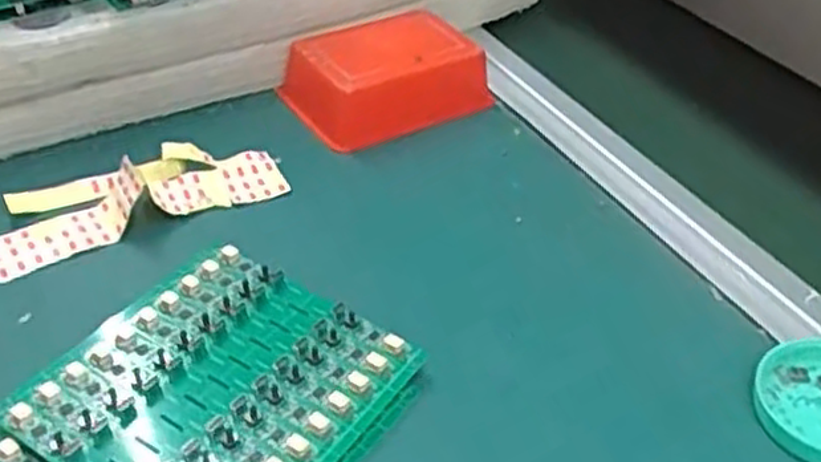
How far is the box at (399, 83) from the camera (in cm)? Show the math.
Opposite edges: (287, 106), (484, 51)
True span ≈ 14.0 cm
Apparent span = √((484 - 287)² + (106 - 51)²) = 205 px
Focal length ≈ 880 px
Distance from the camera = focal length × true span / apparent span = 880 × 14.0 / 205 = 60.1 cm
